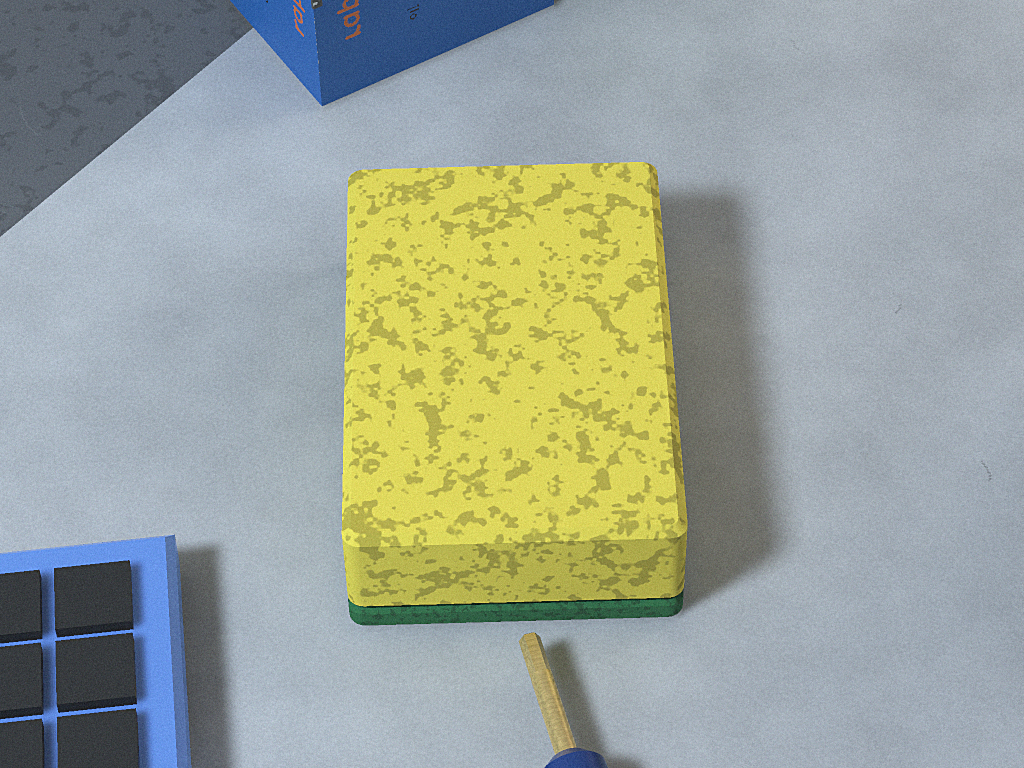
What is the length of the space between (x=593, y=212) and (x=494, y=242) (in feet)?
0.080

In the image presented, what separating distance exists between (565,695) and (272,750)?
6.2cm

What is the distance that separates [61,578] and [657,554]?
12.6cm

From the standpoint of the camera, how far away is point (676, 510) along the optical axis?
57.5 cm

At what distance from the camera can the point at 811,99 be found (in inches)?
27.56

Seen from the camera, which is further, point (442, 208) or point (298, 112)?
point (298, 112)

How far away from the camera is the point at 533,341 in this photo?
23.87 inches

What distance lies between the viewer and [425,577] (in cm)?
58.1

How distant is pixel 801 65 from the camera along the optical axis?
0.708m

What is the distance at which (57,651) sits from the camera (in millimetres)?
570

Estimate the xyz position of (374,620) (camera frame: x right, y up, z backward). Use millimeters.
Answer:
(-29, -51, -592)

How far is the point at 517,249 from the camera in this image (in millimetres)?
625

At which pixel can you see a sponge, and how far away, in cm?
(510,397), 59.6 cm

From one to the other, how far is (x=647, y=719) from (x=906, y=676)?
56 mm

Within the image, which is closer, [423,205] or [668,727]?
[668,727]

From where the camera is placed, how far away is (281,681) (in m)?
0.585

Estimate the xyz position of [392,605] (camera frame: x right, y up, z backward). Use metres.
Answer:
(-0.025, -0.047, -0.588)
